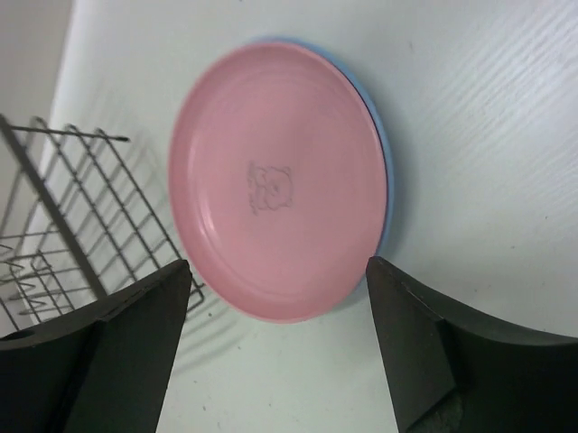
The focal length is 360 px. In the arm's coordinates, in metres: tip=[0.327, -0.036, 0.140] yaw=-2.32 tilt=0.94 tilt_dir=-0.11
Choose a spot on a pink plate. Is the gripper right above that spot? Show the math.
Pink plate: pixel (277, 185)
Spot straight below the gripper: (375, 230)
Error right in the image ~ -0.085 m
Error up in the image ~ 0.024 m
Image right, in the arm's axes = (cos(yaw), sin(yaw)) = (cos(-2.32), sin(-2.32)) = (-0.681, -0.732)
Image up, in the arm's axes = (-sin(yaw), cos(yaw)) = (0.732, -0.681)
Move = error right * image right + error up * image up = -0.085 * (-0.681, -0.732) + 0.024 * (0.732, -0.681) = (0.075, 0.046) m
Target = tip + move = (0.327, -0.036) + (0.075, 0.046) = (0.402, 0.010) m
Length of the move = sqrt(0.075**2 + 0.046**2) = 0.088 m
Lined up (within 0.02 m)? 0.088 >= 0.02, so no
